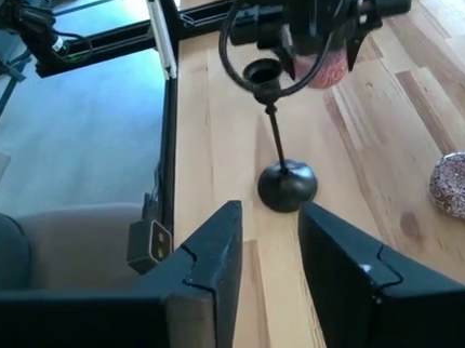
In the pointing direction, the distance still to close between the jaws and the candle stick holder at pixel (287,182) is 0.255 metres.
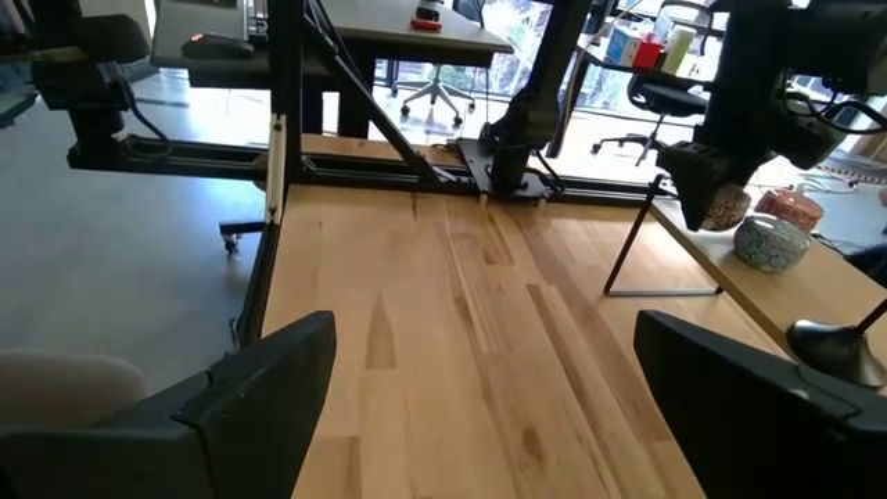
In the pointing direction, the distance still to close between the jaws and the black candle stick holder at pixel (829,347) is 0.202 metres.
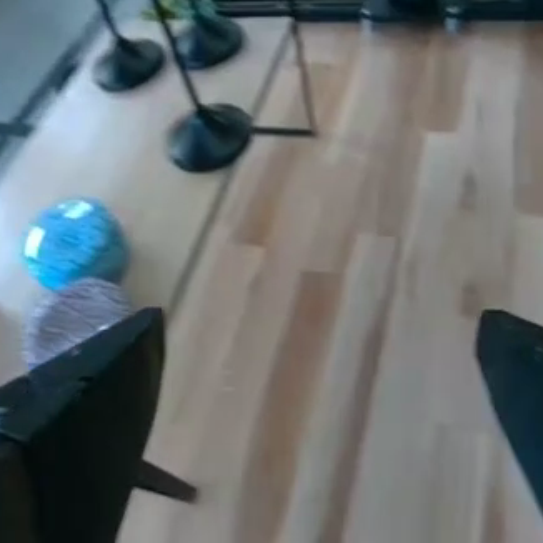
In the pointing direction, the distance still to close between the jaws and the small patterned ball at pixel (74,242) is 0.214 metres.
